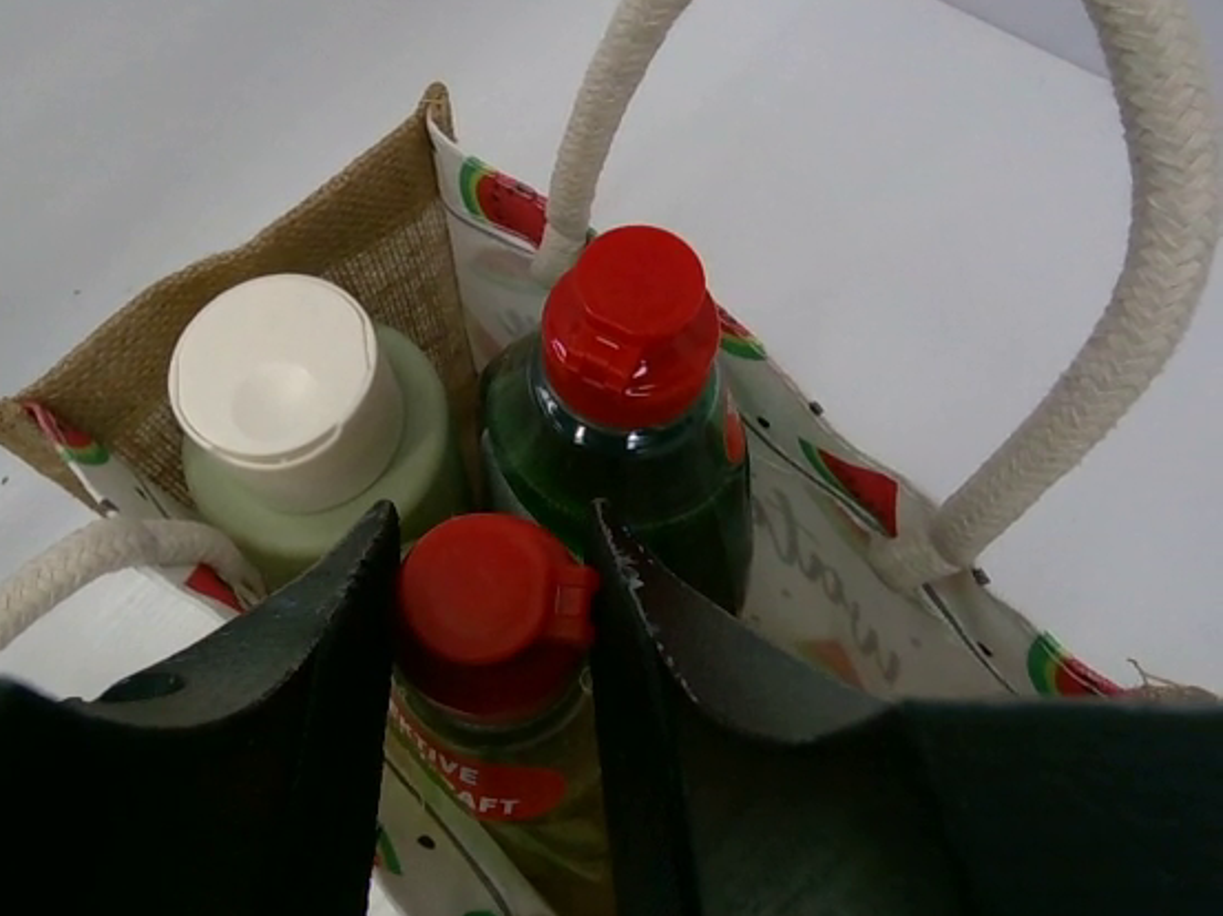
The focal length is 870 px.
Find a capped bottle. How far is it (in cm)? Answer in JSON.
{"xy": [626, 375], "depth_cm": 13.8}
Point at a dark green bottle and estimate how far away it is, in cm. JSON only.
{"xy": [615, 476], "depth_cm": 16.2}
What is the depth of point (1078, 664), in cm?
15.4
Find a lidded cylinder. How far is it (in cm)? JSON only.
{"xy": [306, 419], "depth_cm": 18.5}
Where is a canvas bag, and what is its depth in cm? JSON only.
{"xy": [361, 231], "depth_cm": 22.8}
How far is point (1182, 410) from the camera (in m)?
0.34
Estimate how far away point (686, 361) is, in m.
0.14
